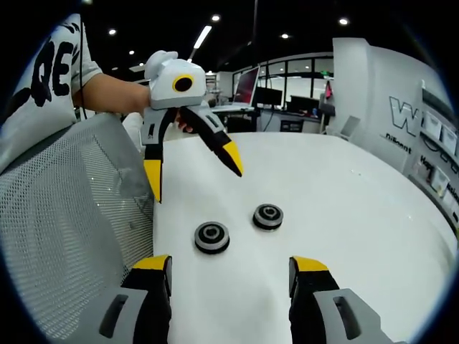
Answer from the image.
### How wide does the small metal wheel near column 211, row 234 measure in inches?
1.6 inches

